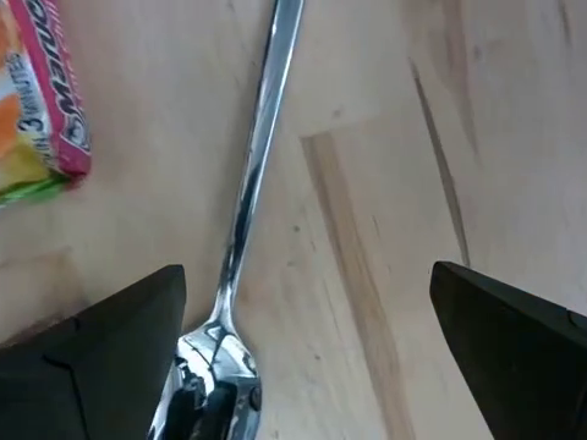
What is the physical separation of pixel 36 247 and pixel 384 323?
0.408 ft

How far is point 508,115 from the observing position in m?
0.14

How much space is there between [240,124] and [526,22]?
0.342ft

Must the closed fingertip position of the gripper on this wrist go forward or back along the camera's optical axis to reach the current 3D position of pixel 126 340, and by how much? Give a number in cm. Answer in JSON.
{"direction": "back", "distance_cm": 3.8}

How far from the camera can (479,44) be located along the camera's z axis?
0.14 meters

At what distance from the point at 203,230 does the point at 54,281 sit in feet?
0.18

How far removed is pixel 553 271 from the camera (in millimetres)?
145

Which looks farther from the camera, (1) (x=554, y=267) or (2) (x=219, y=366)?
(1) (x=554, y=267)

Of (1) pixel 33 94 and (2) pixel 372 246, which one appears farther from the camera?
(2) pixel 372 246

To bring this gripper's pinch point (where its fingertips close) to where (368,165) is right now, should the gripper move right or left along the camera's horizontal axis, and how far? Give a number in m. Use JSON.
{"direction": "right", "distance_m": 0.019}

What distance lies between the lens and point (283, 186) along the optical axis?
0.14 metres

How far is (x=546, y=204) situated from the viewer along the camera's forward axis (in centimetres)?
14.3

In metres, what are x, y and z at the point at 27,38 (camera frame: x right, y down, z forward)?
(-0.070, -0.048, 0.102)

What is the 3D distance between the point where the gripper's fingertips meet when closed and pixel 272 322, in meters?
0.04

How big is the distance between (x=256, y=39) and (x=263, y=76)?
0.01 metres

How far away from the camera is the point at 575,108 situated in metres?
0.14

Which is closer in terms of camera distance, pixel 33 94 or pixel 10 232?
pixel 33 94

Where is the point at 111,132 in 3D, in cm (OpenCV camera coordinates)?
(-6.1, -3.0, 13.2)

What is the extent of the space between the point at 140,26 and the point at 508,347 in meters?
0.14

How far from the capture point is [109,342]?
2.61 inches

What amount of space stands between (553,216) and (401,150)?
2.36 inches

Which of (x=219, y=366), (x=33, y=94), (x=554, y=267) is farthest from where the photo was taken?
(x=554, y=267)

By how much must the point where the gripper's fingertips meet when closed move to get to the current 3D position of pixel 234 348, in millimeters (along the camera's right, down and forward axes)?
(-26, 24, 20)

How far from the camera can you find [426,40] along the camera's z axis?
136mm

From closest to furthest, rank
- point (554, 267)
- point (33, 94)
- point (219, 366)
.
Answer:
1. point (33, 94)
2. point (219, 366)
3. point (554, 267)

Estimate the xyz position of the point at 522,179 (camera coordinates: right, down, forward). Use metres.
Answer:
(0.081, -0.014, 0.142)

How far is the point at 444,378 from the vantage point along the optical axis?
146 mm
